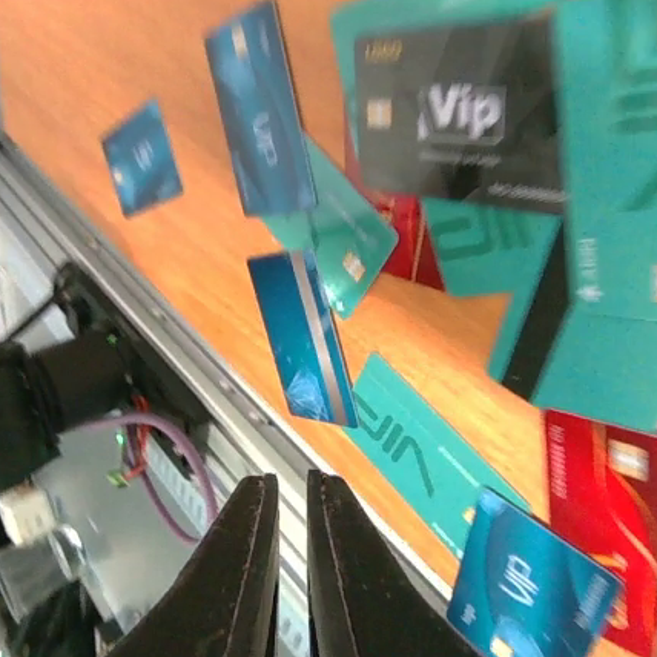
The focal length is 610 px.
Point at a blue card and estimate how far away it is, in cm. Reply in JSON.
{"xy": [137, 151], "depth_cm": 36.2}
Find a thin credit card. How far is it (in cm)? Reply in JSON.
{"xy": [533, 599], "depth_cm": 22.5}
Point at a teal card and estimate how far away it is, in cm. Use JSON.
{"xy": [349, 238], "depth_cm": 24.5}
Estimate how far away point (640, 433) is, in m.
0.175
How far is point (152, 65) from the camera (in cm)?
32.1
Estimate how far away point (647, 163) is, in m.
0.152
